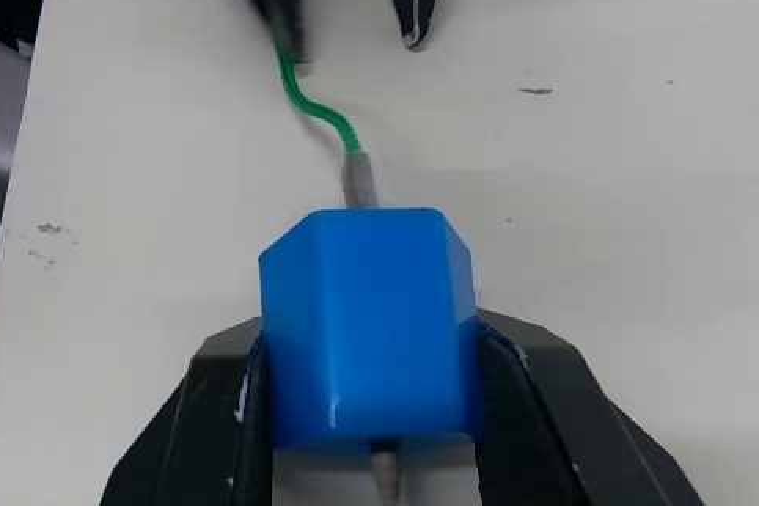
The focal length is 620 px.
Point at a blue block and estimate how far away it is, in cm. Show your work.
Position in the image: (370, 338)
Endpoints: (361, 210), (377, 439)
Size in pixels = √((377 - 361)² + (439 - 210)²) = 230 px
True size ≈ 3.0 cm
Distance from the camera = focal length · true size / size in pixels = 620 · 3.0 / 230 = 8.1 cm
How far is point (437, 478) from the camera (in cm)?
9.3
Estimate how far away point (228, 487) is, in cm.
6.1
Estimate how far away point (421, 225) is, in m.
0.083
